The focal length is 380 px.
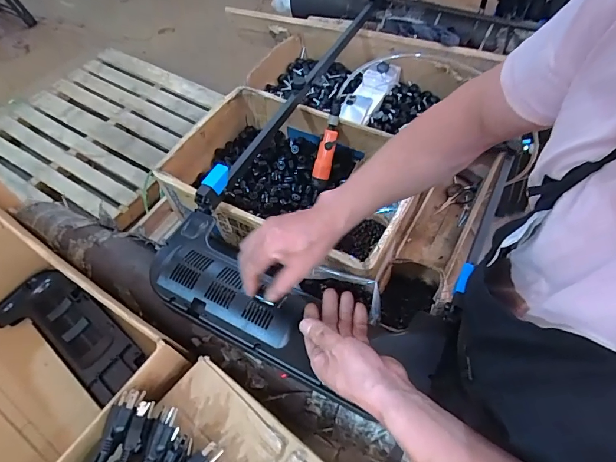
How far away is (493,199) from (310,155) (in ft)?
1.484

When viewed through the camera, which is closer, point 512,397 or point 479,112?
point 512,397

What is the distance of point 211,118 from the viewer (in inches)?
36.34

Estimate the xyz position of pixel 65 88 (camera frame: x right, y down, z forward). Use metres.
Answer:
(-1.482, -0.873, 2.348)

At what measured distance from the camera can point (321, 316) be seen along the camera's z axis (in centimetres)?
52.2

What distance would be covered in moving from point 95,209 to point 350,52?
4.243 feet

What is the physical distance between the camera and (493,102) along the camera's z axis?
0.443 metres

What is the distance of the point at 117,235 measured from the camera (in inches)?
29.39

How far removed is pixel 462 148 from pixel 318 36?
0.830 m

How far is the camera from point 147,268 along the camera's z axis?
0.693 metres

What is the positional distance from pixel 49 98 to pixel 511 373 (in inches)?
108.59

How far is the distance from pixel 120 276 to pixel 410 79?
910 millimetres

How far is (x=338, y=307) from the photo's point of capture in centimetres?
52.2

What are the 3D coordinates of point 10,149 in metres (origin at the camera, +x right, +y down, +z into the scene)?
(-1.571, -0.428, 2.031)

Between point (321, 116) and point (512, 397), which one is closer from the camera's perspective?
point (512, 397)

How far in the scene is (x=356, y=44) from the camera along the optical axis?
1093 mm

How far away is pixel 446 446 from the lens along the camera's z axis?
1.210ft

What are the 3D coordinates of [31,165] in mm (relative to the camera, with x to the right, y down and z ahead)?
(-1410, -333, 1963)

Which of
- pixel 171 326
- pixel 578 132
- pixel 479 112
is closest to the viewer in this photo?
pixel 578 132

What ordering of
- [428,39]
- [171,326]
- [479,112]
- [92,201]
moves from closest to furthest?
1. [479,112]
2. [171,326]
3. [428,39]
4. [92,201]

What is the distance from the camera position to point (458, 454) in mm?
364

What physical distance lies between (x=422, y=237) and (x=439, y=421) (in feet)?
2.018

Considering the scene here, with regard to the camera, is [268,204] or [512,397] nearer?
[512,397]
